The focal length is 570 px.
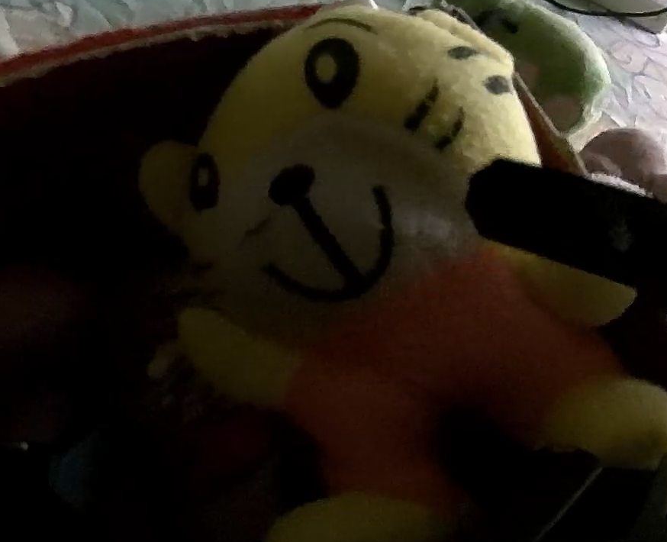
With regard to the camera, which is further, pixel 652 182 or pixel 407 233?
pixel 652 182

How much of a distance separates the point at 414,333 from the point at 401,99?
61mm

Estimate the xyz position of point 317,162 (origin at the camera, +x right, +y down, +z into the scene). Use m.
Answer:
(-0.004, -0.028, 0.146)

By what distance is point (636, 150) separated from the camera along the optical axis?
0.907 feet

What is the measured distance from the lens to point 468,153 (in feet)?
0.46

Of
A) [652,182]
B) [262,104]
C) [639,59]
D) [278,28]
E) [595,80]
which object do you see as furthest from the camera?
[639,59]

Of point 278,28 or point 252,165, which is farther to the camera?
point 278,28

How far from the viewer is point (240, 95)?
0.485 ft

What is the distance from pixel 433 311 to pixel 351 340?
0.96 inches

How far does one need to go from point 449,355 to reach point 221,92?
0.12 m

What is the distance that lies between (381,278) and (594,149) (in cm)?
20.3

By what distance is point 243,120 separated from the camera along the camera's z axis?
147 mm

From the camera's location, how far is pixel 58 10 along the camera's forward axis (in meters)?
0.37

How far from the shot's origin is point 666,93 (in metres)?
0.42

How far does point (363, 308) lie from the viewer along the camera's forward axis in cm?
15.6

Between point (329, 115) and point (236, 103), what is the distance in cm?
2.6

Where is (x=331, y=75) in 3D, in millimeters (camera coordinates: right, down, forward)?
(0, -52, 145)

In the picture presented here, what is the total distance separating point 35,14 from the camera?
364 millimetres

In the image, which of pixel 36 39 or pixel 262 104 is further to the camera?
pixel 36 39

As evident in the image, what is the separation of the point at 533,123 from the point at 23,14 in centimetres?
38.8

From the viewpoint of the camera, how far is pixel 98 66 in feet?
0.53

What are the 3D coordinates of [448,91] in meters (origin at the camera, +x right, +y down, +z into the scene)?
(0.031, -0.047, 0.143)

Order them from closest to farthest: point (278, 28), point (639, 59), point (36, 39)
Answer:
1. point (278, 28)
2. point (36, 39)
3. point (639, 59)
